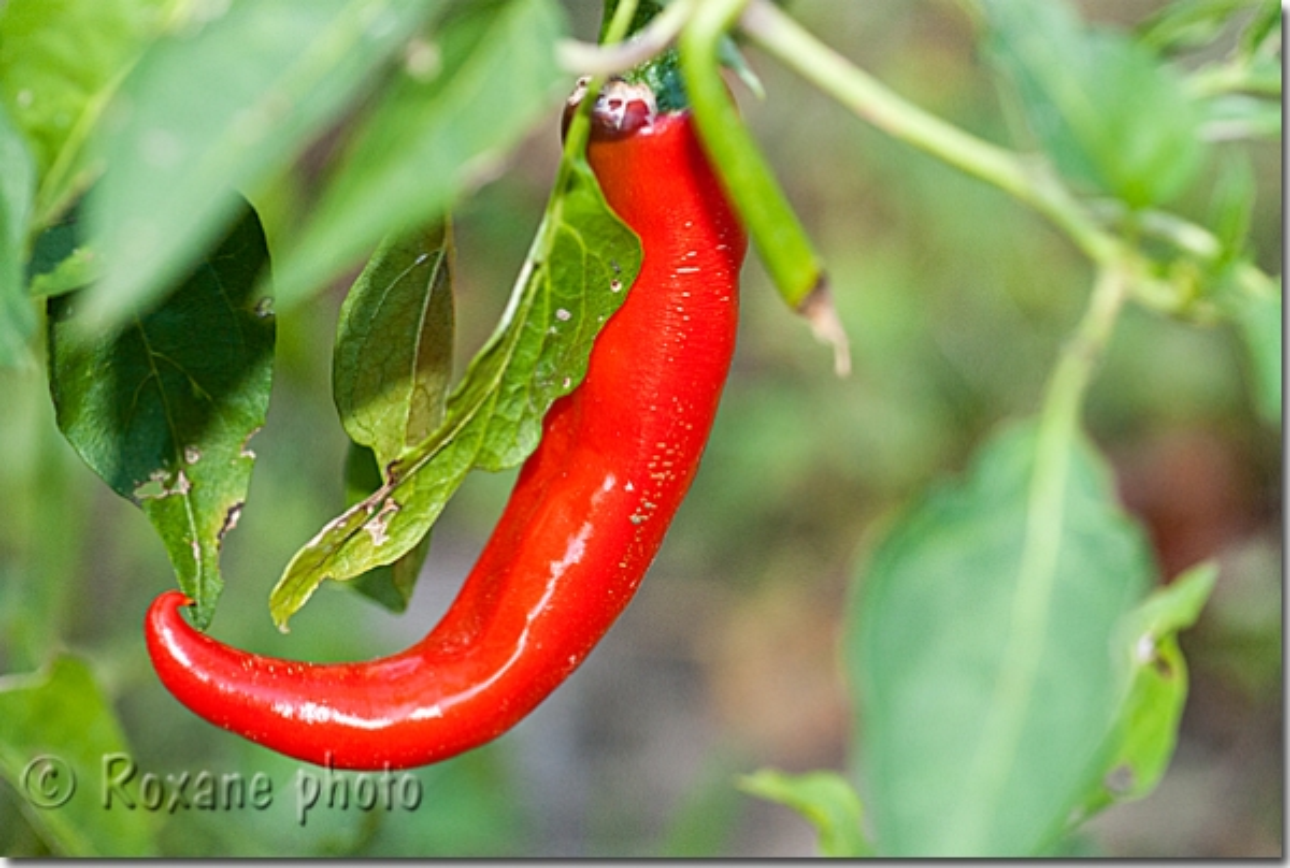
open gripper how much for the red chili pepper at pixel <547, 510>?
about 2.1 centimeters
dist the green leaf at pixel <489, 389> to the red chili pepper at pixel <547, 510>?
about 3.7 centimeters
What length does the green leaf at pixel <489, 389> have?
about 6.5 centimeters
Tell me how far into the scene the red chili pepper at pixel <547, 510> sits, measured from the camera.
about 29.9 centimeters
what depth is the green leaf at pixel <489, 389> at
about 26.6 centimeters
